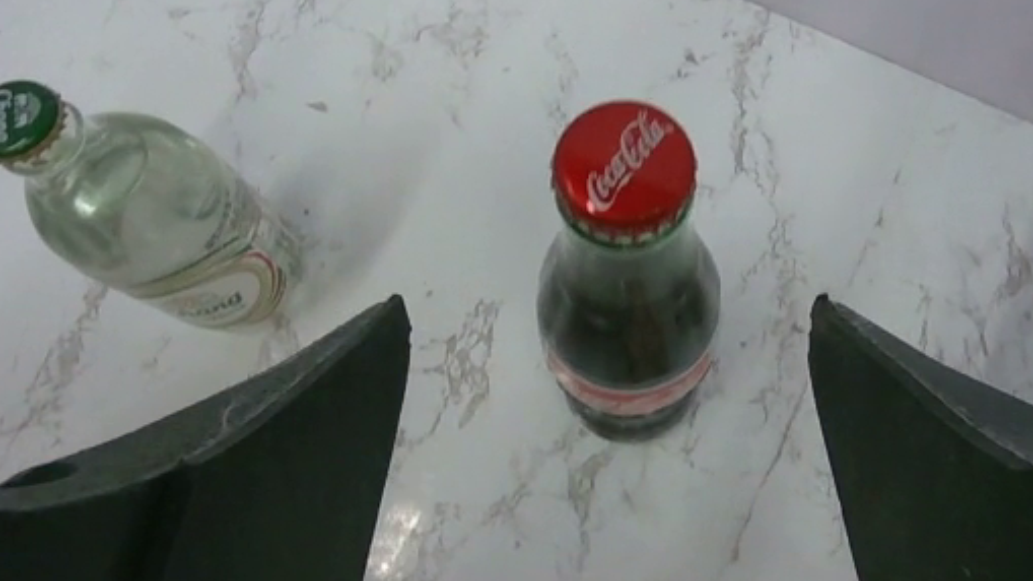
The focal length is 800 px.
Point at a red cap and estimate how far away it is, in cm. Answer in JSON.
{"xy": [624, 159], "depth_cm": 14.7}
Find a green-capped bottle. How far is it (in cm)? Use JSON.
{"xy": [130, 200], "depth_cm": 27.4}
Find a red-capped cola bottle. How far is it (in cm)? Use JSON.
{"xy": [628, 307], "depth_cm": 19.1}
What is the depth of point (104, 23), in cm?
45.4
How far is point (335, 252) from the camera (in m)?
0.400
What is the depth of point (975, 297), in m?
0.387
